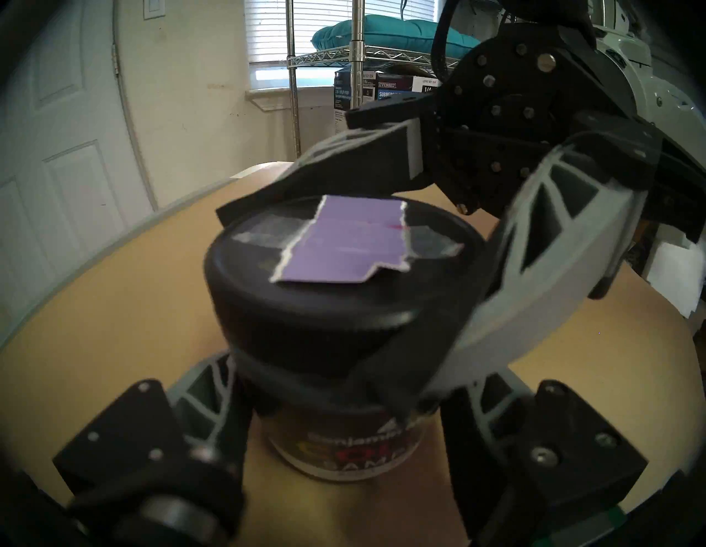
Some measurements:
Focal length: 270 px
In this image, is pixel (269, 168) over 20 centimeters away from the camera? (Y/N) Y
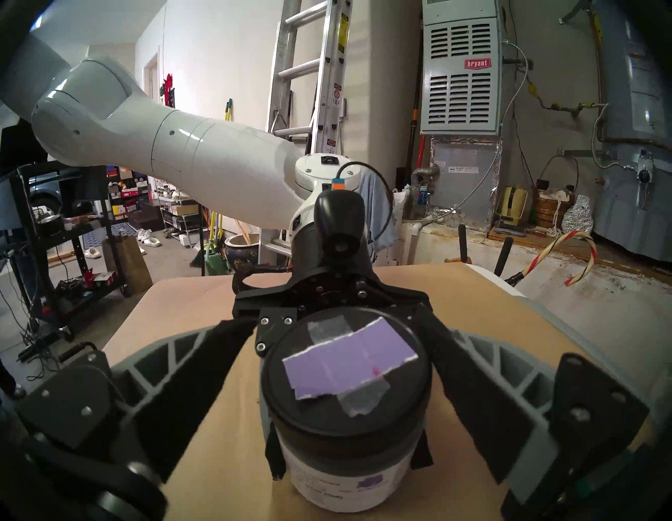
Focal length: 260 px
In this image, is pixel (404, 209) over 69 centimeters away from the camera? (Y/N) Y
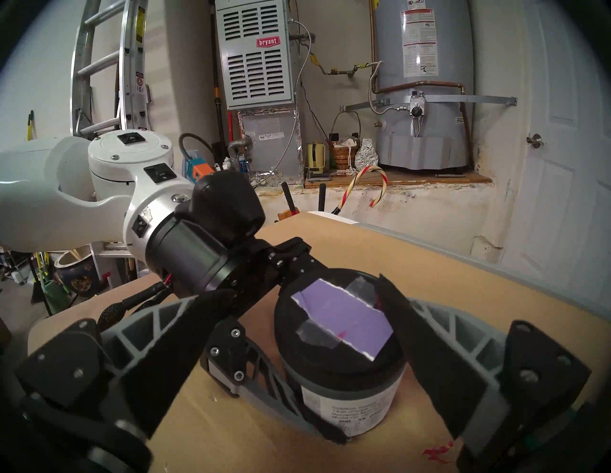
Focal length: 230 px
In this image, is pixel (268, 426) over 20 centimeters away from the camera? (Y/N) N
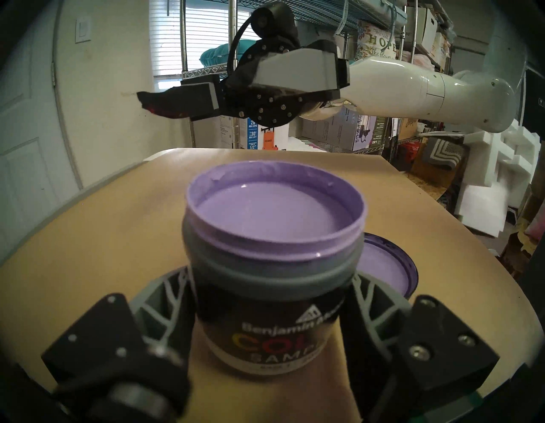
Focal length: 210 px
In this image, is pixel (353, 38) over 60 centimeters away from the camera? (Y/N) Y
